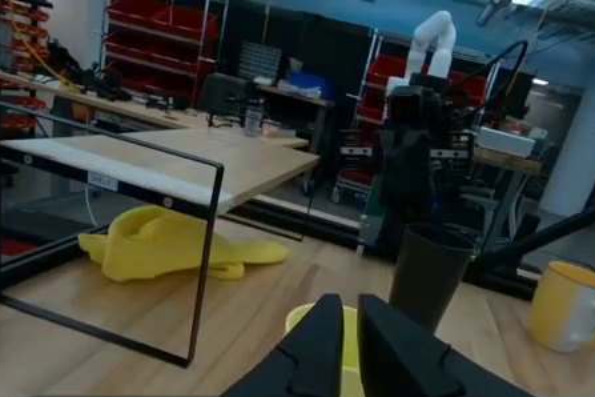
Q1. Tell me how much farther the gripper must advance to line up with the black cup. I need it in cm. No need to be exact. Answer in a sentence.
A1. Measured along the approach axis, the fingertips are short of the black cup by 32 cm.

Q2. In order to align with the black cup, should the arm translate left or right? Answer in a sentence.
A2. With respect to the fingers, the black cup is located on the right.

